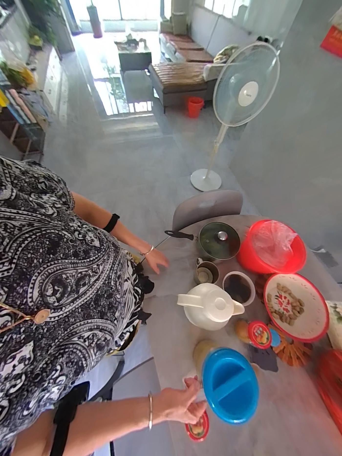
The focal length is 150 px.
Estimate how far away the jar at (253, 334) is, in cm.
52.7
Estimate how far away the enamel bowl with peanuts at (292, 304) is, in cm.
59.0
